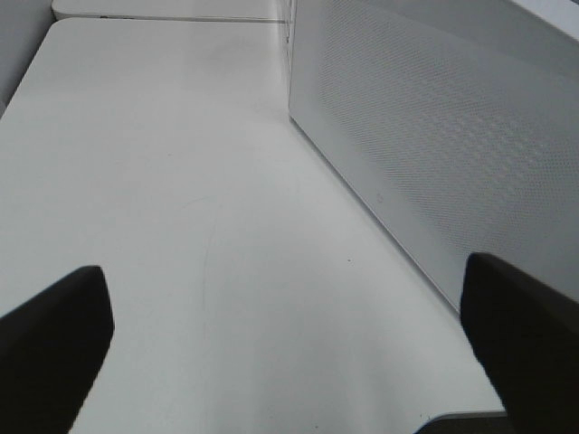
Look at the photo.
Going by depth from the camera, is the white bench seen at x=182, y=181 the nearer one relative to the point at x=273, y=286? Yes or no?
No
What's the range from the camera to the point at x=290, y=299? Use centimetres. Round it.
40 centimetres
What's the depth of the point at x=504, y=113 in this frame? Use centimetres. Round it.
28 centimetres
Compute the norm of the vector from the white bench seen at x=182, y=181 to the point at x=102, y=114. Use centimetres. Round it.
16 centimetres
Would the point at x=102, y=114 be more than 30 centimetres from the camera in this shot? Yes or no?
Yes
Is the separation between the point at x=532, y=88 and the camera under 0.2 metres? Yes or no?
No
